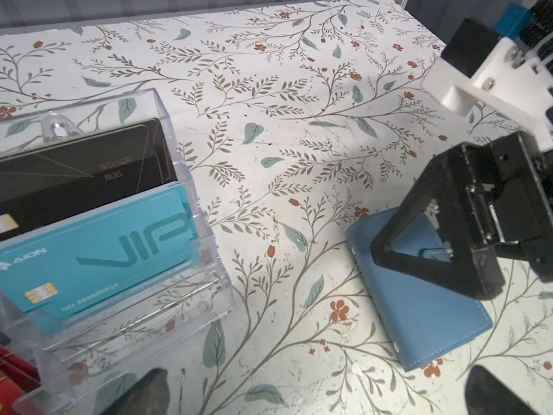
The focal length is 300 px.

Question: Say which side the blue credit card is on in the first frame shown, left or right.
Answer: Left

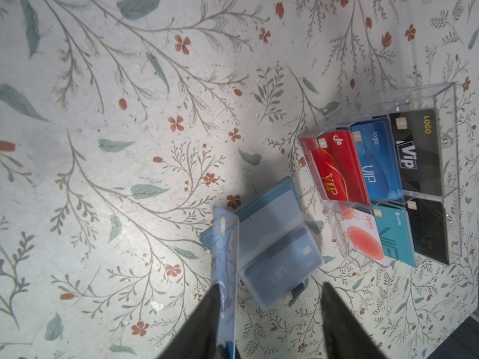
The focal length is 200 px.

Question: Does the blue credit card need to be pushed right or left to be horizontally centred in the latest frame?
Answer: Left

